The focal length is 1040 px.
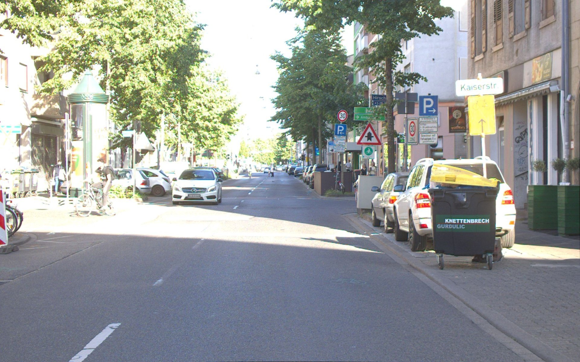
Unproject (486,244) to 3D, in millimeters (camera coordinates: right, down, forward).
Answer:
(2920, 986, 15263)

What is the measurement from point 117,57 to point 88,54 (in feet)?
7.80

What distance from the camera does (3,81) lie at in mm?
43107

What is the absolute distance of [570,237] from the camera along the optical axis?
69.7 feet

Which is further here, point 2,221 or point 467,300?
point 2,221

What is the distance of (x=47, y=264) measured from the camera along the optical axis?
16582mm

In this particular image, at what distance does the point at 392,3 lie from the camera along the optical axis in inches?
1121

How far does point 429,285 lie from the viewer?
13966mm

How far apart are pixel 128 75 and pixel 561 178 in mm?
25495

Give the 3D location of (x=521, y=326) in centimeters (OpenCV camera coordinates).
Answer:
(229, 146, 1013)

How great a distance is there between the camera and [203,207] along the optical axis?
3732 cm

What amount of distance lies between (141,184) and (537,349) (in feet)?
129

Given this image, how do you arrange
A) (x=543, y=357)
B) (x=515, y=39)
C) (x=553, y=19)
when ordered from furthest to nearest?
(x=515, y=39)
(x=553, y=19)
(x=543, y=357)

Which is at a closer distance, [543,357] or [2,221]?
[543,357]

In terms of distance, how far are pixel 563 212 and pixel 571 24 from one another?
4468mm

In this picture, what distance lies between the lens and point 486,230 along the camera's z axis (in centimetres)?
1530

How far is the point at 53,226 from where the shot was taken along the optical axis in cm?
2724

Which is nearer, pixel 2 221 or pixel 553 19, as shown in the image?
pixel 2 221

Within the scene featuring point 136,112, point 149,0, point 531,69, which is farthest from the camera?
point 136,112

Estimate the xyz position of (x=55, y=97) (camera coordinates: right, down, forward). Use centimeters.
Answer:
(-1188, -406, 5293)

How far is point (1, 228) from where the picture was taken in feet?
69.7

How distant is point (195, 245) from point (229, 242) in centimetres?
106

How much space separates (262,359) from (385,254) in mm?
10948
